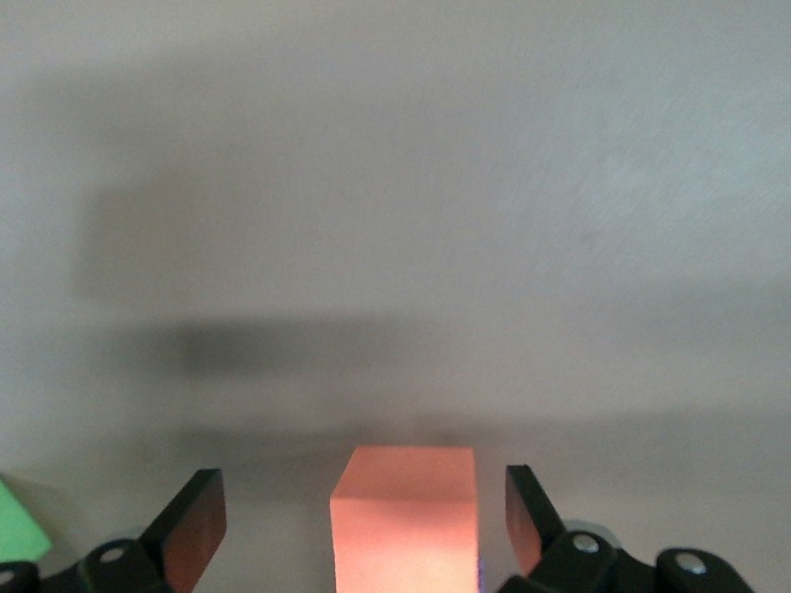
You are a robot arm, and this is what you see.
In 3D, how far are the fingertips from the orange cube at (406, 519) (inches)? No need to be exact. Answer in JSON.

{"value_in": 2}

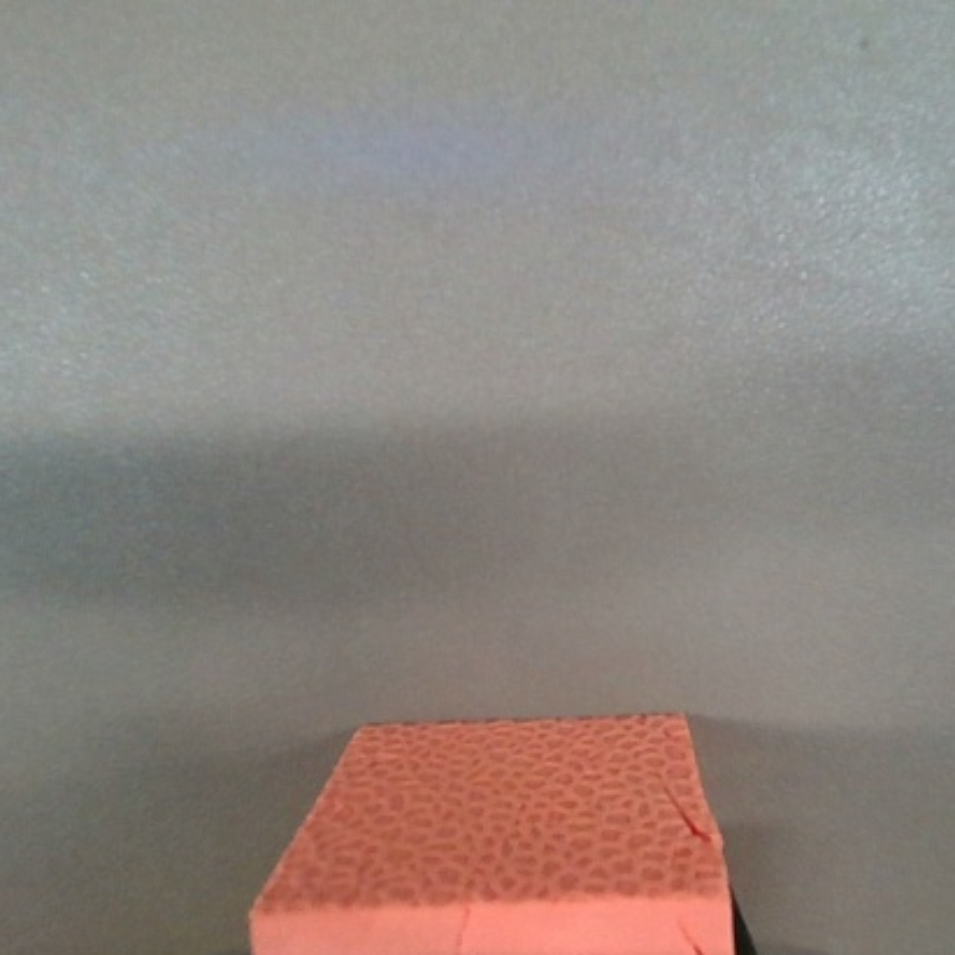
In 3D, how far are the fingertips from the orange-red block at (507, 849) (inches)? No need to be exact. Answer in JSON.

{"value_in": 2}

